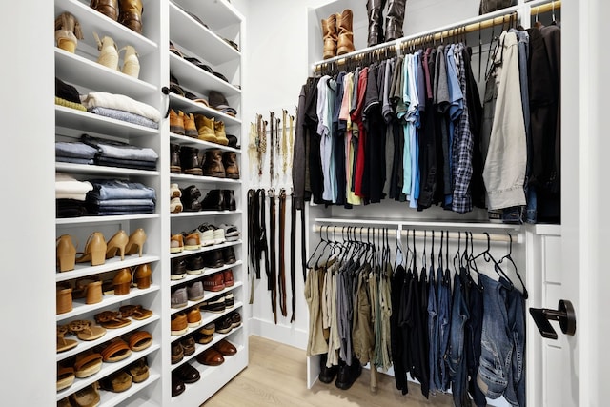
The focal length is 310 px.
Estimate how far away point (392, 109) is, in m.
1.45
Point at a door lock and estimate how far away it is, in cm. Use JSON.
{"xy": [555, 315], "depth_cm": 70.3}
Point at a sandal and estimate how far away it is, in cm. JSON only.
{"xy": [111, 319], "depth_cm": 131.5}
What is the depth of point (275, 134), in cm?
225.7
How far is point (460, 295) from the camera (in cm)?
140.2
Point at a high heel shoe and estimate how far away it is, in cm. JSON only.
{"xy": [107, 52], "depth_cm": 128.9}
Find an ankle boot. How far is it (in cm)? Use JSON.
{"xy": [344, 32], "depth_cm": 173.9}
